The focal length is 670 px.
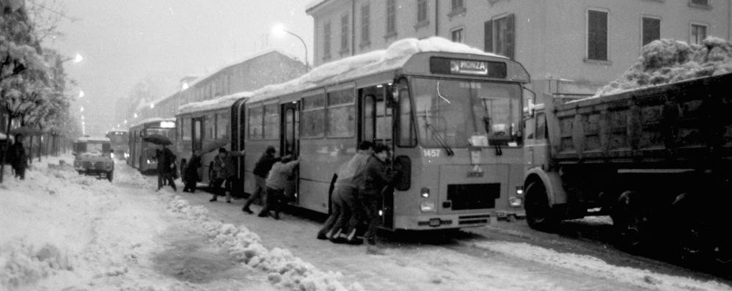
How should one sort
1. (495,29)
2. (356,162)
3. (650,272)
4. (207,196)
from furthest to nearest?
(495,29), (207,196), (356,162), (650,272)

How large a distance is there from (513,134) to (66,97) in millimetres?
33433

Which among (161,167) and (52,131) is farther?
(52,131)

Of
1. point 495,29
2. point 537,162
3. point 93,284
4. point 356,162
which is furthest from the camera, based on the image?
point 495,29

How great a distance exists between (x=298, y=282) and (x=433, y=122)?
3825 mm

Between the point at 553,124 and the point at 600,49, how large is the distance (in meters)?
13.4

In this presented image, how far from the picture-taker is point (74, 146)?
4369cm

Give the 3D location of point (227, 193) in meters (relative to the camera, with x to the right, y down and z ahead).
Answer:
(-3.79, 1.30, 18.23)

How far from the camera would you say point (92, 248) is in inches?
355

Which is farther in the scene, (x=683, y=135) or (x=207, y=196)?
(x=207, y=196)

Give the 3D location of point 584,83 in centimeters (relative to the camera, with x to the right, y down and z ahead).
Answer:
(792, -225, 2417)

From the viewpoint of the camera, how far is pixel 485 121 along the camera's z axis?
35.0 ft

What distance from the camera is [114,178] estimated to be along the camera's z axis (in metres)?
30.7

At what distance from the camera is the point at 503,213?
10.8 metres

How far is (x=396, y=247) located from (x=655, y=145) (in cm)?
415

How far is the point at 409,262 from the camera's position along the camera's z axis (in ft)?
30.2

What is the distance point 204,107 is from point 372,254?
14020 millimetres

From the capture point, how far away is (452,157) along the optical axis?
10.3m

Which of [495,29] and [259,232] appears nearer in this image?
[259,232]

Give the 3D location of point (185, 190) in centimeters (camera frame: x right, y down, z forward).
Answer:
(-605, 150, 2245)

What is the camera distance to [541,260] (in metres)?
9.25

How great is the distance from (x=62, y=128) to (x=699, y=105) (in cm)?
6735

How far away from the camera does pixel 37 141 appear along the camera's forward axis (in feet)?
179
